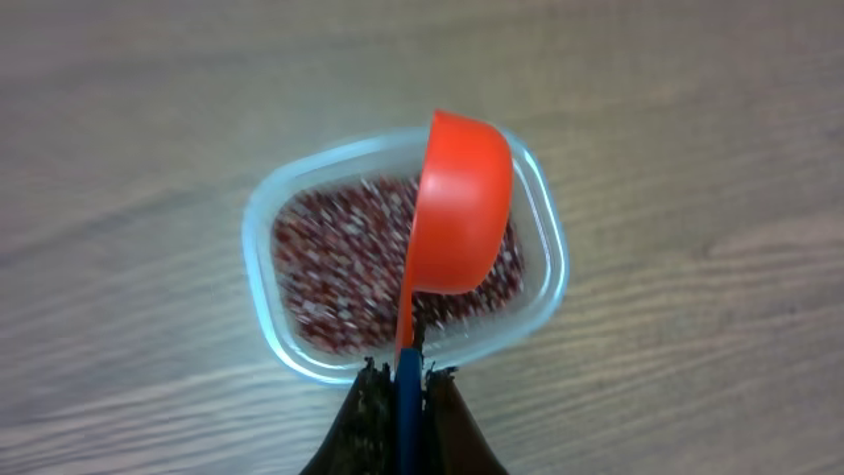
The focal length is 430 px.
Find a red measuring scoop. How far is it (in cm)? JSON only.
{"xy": [462, 215], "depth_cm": 12.9}
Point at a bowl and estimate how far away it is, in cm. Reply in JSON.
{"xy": [383, 156], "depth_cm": 22.5}
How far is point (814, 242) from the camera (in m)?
0.320
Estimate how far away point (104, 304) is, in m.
0.263
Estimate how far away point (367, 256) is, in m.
0.247
